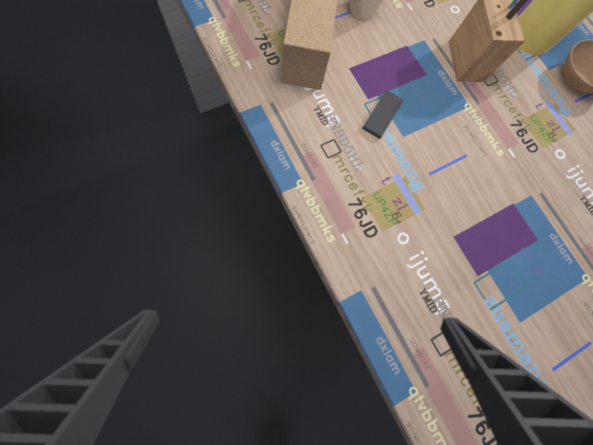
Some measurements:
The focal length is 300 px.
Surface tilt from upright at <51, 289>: 90°
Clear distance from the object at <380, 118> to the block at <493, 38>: 0.099 meters
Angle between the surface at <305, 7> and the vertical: 90°
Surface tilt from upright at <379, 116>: 90°
